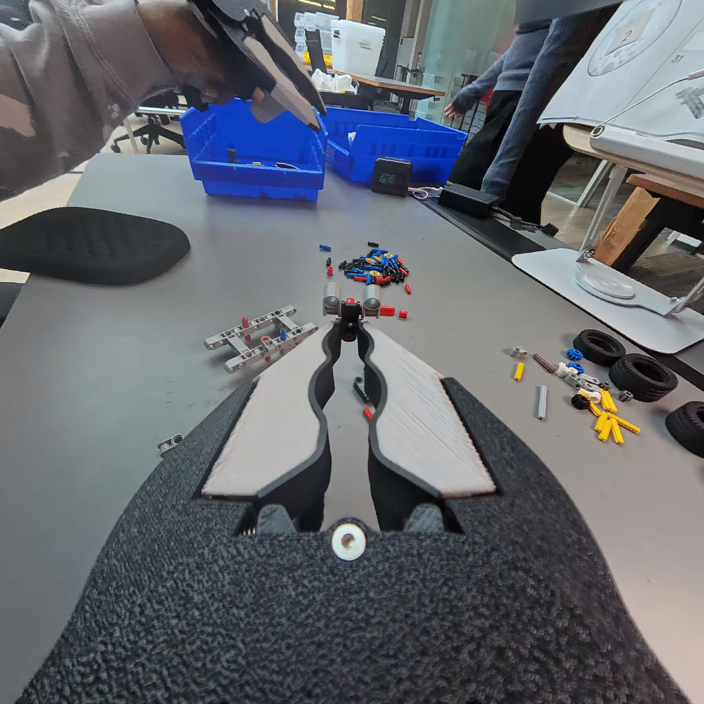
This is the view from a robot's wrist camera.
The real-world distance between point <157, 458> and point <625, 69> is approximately 61 centimeters.
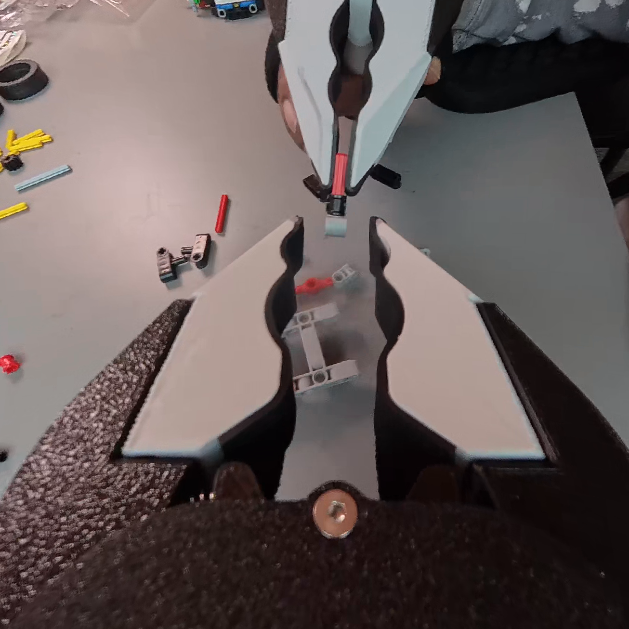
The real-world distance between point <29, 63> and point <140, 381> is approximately 43 centimeters.
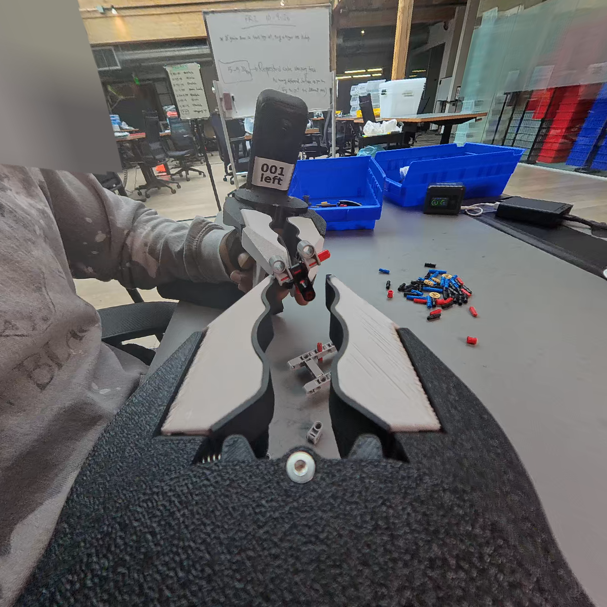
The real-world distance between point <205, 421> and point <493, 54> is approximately 666 centimeters.
